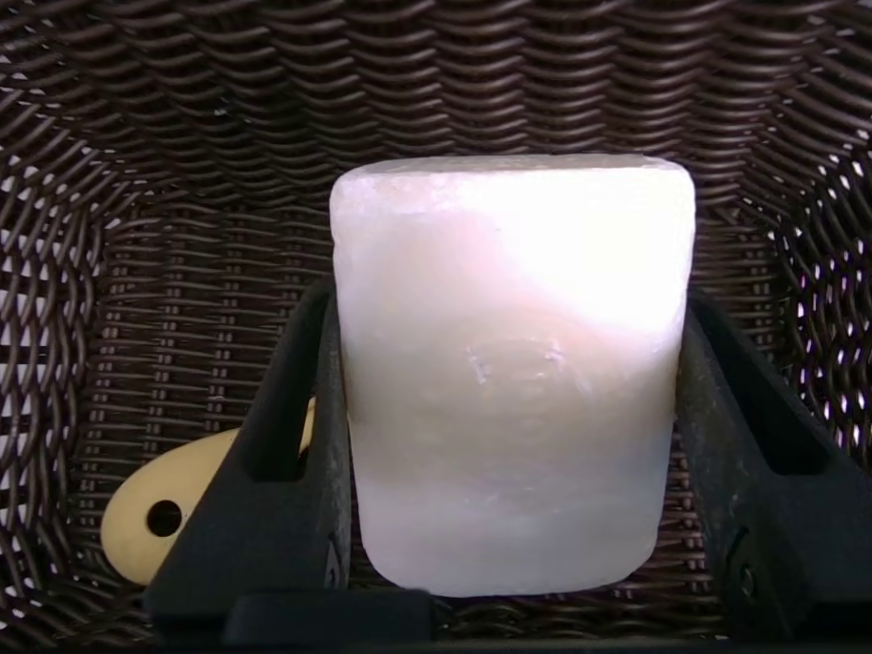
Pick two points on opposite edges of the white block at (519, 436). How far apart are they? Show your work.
True span ≈ 11.0 cm
Opposite edges: (511, 158), (524, 593)
Span in pixels = √((524 - 511)² + (593 - 158)²) = 435 px
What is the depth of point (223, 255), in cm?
21.4
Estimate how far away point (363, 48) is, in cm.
14.6
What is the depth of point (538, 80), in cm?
15.4
